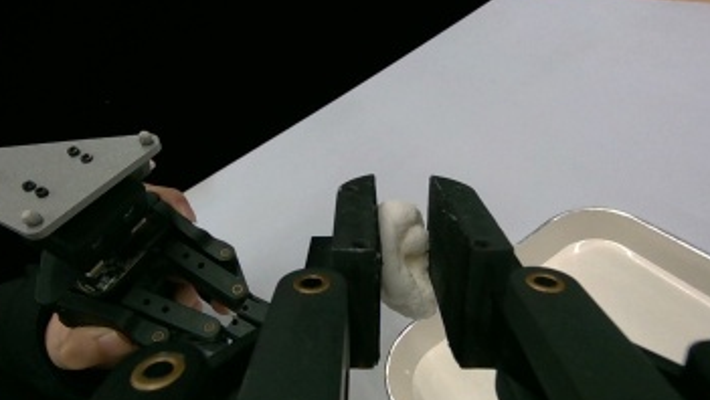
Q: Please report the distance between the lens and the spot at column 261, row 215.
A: 403 millimeters, roughly.
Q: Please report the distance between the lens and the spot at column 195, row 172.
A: 1169 millimeters, roughly.
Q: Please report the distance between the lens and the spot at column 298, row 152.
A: 462 millimeters, roughly.
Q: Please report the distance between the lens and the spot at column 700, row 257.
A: 187 millimeters, roughly.
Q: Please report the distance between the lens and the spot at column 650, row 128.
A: 276 millimeters, roughly.
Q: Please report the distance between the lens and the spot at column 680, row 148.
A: 254 millimeters, roughly.
